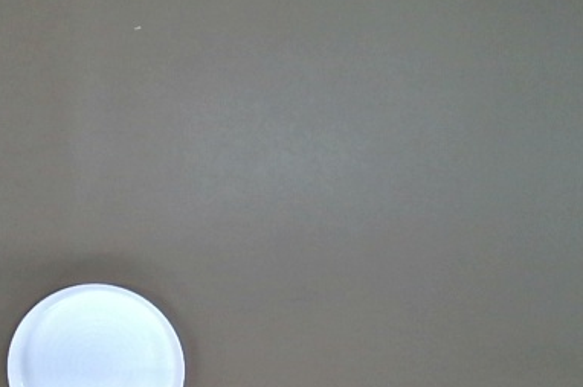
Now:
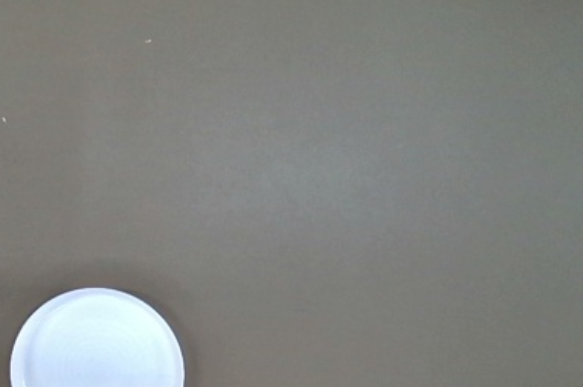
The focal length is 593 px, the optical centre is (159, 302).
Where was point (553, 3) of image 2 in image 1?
out of view
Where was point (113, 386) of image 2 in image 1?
[113, 382]
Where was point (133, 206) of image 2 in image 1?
[127, 199]
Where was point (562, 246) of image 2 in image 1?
[556, 226]
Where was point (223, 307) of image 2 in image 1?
[221, 298]
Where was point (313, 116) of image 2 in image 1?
[308, 102]
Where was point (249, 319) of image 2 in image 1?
[248, 309]
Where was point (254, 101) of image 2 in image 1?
[247, 88]
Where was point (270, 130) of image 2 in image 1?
[265, 117]
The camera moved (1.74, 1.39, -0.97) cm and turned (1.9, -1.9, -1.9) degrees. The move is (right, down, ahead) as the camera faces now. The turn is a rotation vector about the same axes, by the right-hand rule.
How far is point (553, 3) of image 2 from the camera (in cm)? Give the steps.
Match in image 1: out of view, so can't triangulate
Depth by eye ≈ 56.7 cm
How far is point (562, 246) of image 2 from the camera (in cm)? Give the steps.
Match in image 1: (556, 226)
Lens distortion: too large to triangulate
Depth by eye ≈ 60.0 cm
